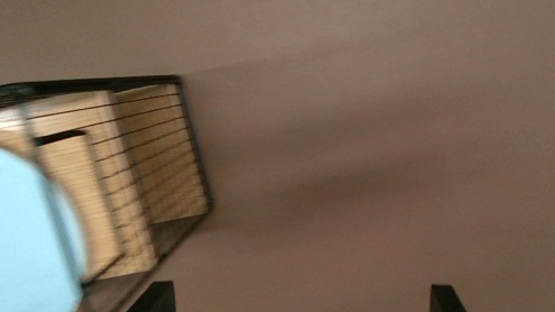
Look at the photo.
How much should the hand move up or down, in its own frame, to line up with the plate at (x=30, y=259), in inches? It's 2.3 in down in the gripper's frame.
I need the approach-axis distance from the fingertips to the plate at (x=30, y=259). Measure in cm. Estimated 17.4 cm.
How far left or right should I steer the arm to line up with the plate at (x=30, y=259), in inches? Approximately 9.0 in to the left.
